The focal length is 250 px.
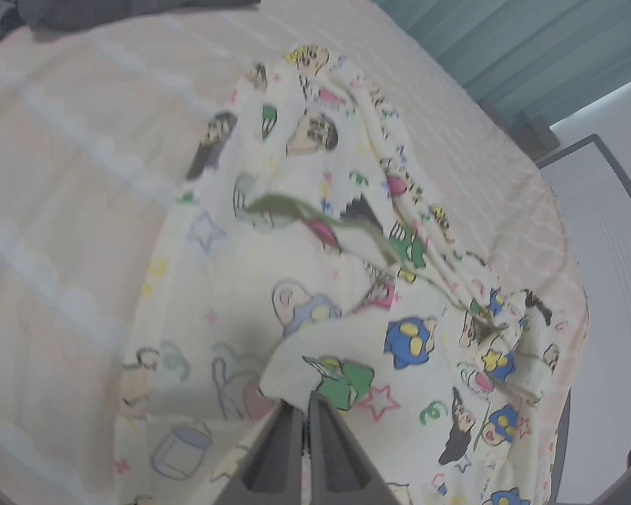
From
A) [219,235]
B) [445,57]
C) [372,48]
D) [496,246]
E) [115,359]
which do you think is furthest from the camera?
[445,57]

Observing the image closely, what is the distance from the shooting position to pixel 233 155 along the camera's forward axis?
15.7cm

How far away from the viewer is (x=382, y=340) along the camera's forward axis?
151 millimetres

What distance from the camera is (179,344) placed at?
0.10 metres

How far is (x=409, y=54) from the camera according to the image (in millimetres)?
573

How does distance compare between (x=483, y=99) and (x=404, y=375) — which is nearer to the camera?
(x=404, y=375)

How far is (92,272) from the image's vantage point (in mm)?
93

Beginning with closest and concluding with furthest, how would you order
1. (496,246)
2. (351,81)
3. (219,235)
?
(219,235) → (351,81) → (496,246)

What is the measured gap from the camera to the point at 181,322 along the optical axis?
0.358 ft

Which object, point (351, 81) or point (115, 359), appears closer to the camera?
point (115, 359)

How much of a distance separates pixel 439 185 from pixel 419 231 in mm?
152

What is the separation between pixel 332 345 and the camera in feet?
0.44

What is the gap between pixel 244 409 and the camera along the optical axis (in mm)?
107

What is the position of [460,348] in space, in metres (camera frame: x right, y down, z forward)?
(0.144, 0.093, 0.213)

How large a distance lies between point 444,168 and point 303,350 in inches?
13.97

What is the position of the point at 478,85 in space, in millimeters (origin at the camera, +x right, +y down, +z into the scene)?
(917, -944, 1095)

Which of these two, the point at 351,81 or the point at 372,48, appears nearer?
the point at 351,81

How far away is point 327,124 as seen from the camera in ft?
0.55

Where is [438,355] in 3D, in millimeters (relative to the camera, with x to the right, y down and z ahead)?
(93, 77, 166)

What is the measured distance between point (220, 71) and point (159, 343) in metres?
0.21

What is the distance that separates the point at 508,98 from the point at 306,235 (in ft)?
5.61

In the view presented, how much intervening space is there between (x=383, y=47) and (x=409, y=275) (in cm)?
55.4

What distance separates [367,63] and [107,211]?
1.416 feet
